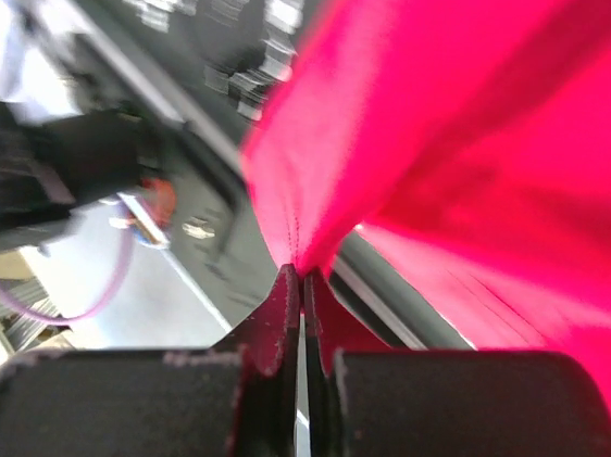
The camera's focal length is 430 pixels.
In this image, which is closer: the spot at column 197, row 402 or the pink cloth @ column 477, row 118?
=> The spot at column 197, row 402.
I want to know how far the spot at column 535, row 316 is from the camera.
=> About 0.176 m.
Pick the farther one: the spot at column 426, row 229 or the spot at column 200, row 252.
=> The spot at column 200, row 252.
